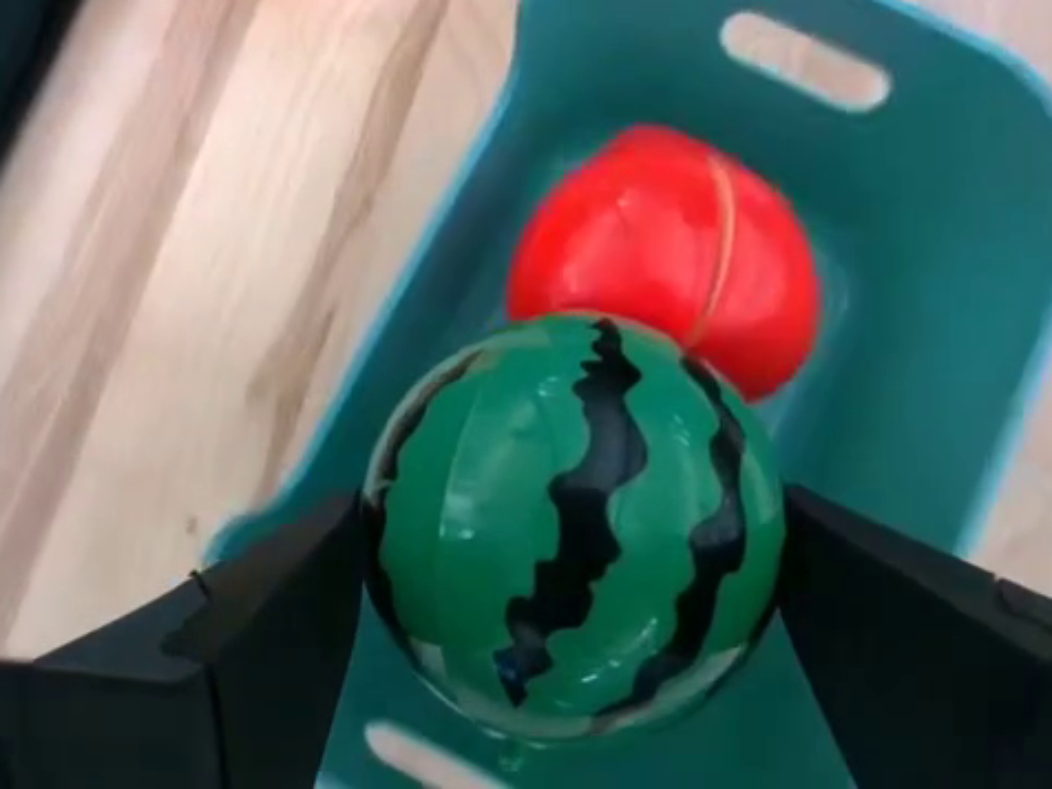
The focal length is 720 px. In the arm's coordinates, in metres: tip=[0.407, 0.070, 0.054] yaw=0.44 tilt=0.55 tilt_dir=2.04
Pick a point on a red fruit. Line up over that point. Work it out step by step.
Red fruit: at (670, 237)
Going straight down, the gripper lands at: (564, 515)
Offset right in the image ~ 0.018 m
Offset up in the image ~ 0.046 m
Image right, in the arm's axes = (cos(yaw), sin(yaw)) = (cos(0.44), sin(0.44)) = (0.905, 0.426)
Image up, in the arm's axes = (-sin(yaw), cos(yaw)) = (-0.426, 0.905)
Move = offset right * image right + offset up * image up = 0.018 * (0.905, 0.426) + 0.046 * (-0.426, 0.905) = (-0.003, 0.049) m
Goal = tip + move = (0.407, 0.070) + (-0.003, 0.049) = (0.404, 0.119) m
Length of the move = sqrt((-0.003)**2 + 0.049**2) = 0.049 m
Lined up already (within 0.02 m)? 0.049 >= 0.02, so no
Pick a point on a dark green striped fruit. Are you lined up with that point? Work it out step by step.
Dark green striped fruit: at (571, 524)
Going straight down, the gripper lands at: (564, 515)
Offset right in the image ~ -0.002 m
Offset up in the image ~ -0.001 m
Image right, in the arm's axes = (cos(yaw), sin(yaw)) = (cos(0.44), sin(0.44)) = (0.905, 0.426)
Image up, in the arm's axes = (-sin(yaw), cos(yaw)) = (-0.426, 0.905)
Move = offset right * image right + offset up * image up = -0.002 * (0.905, 0.426) + (-0.001) * (-0.426, 0.905) = (-0.001, -0.002) m
Goal = tip + move = (0.407, 0.070) + (-0.001, -0.002) = (0.406, 0.068) m
Length of the move = sqrt((-0.001)**2 + (-0.002)**2) = 0.002 m
Lined up (within 0.02 m)? 0.002 < 0.02, so yes
